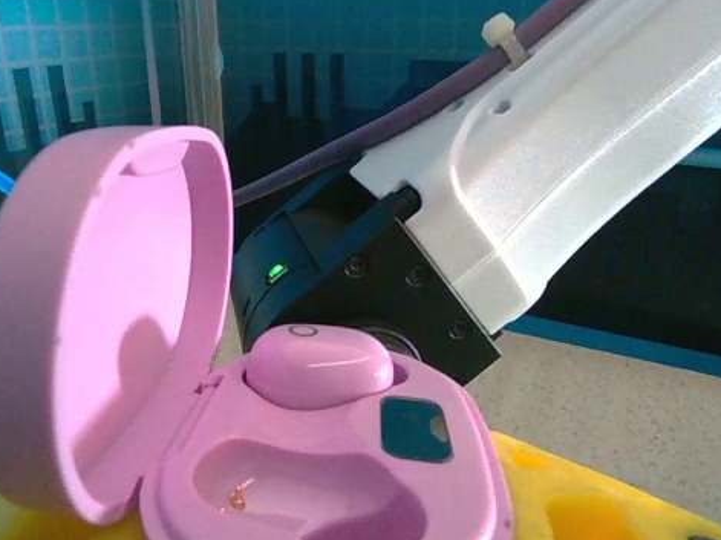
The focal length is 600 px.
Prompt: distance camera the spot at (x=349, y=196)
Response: Estimated at 18.6 cm.

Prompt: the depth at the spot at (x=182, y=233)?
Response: About 8.8 cm from the camera.

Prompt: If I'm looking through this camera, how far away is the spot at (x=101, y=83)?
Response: It's about 70.1 cm away.

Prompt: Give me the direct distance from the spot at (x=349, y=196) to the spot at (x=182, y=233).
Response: ~10.3 cm

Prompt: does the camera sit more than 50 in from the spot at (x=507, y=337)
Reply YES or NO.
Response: NO.

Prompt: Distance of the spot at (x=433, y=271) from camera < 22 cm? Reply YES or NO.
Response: YES.

